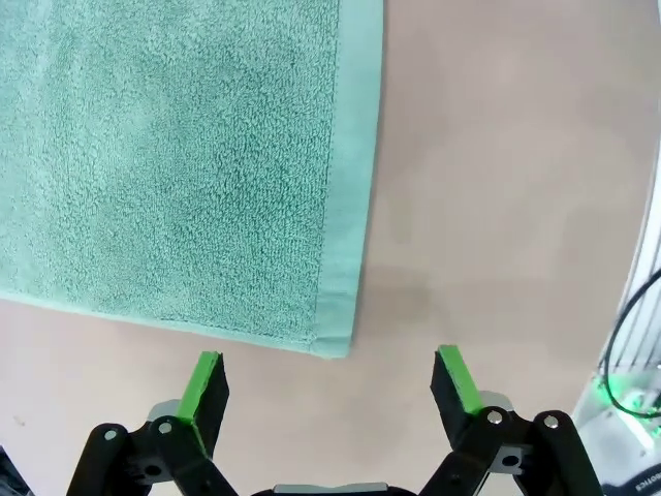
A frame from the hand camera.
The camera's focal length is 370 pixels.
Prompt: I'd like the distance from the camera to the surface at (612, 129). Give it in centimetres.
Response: 13.9 centimetres.

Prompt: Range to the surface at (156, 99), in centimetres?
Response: 15.5 centimetres.

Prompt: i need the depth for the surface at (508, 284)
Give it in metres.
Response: 0.171 metres.

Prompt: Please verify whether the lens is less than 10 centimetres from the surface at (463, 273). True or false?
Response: False.

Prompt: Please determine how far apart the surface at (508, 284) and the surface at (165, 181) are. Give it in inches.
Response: 6.9 inches.

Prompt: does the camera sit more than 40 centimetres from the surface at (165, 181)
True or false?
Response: False.

